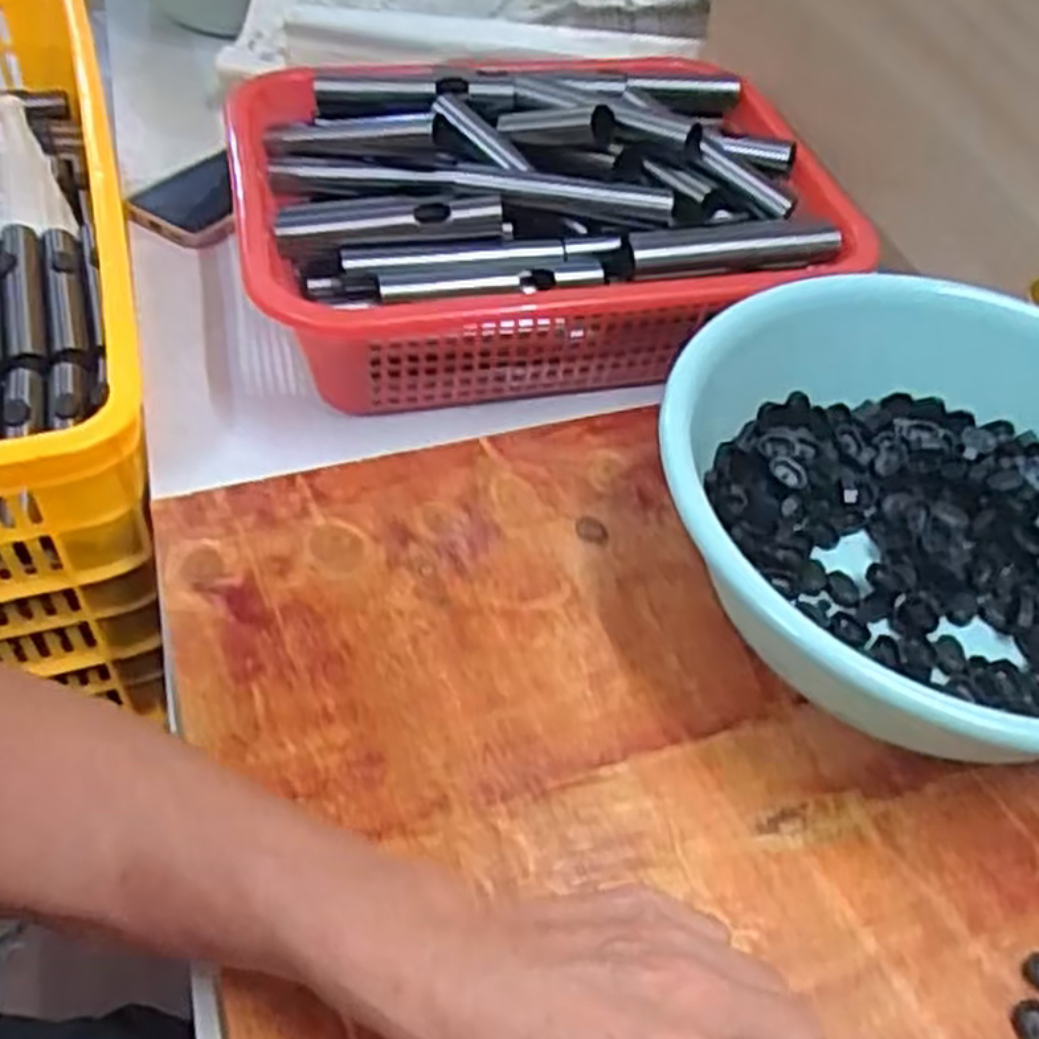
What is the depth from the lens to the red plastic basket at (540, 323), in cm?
68.8
